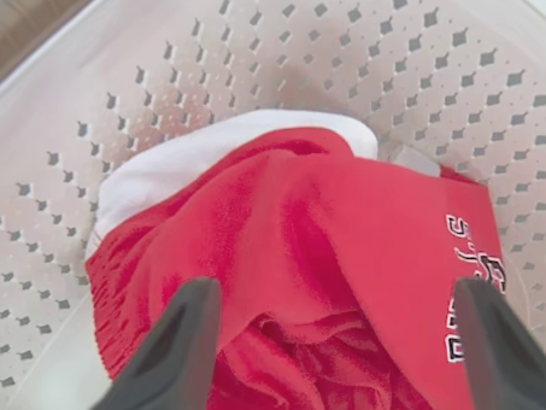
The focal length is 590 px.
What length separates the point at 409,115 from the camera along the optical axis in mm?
223

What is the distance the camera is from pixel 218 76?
221 mm

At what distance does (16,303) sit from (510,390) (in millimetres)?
191

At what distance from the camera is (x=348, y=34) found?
20.1 cm

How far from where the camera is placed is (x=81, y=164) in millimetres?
202

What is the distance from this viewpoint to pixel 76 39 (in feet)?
0.52

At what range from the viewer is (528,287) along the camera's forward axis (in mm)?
240

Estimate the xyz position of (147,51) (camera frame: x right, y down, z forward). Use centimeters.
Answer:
(-3.7, -4.6, 18.5)

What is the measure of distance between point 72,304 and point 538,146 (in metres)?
0.19

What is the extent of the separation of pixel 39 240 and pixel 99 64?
0.234 feet

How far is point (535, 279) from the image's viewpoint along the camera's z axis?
23.5cm

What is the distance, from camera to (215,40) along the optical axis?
202mm

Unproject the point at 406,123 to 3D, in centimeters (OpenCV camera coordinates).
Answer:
(5.2, -3.1, 22.7)

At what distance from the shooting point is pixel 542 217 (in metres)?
0.21

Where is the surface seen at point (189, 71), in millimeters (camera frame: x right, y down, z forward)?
(-28, -45, 209)
